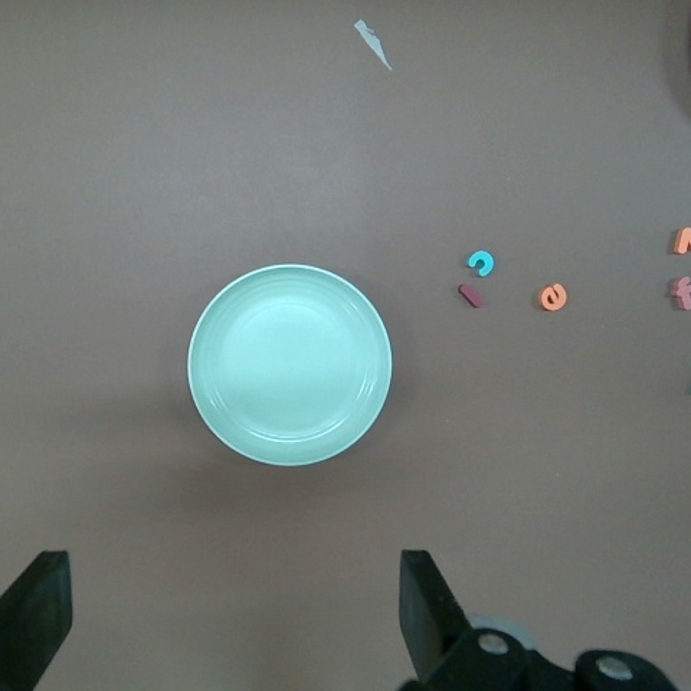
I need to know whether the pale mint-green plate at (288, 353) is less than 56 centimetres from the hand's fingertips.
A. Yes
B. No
A
